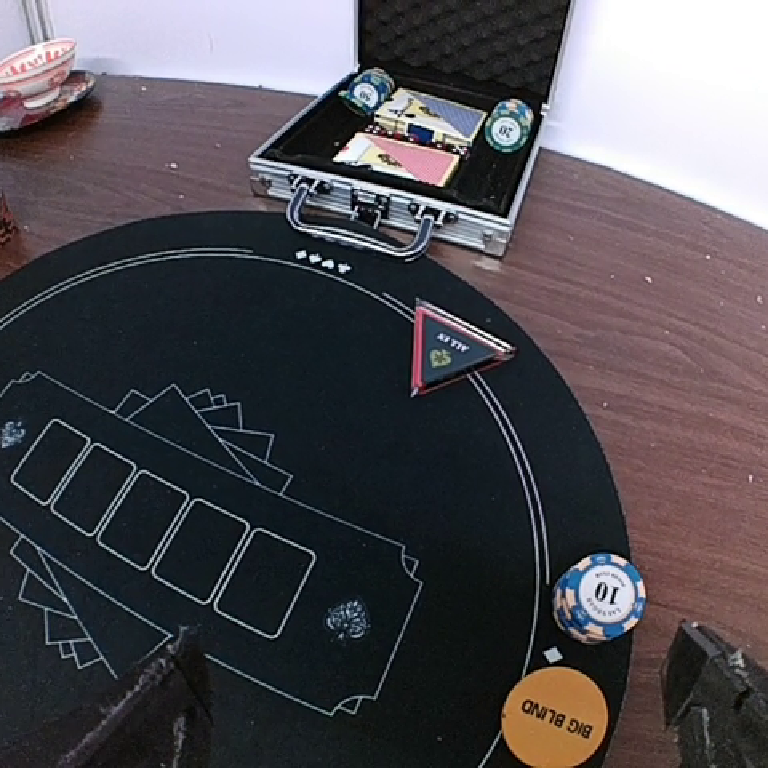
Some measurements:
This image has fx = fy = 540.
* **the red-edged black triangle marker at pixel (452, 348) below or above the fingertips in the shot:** above
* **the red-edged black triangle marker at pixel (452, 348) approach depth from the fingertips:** 0.24 meters
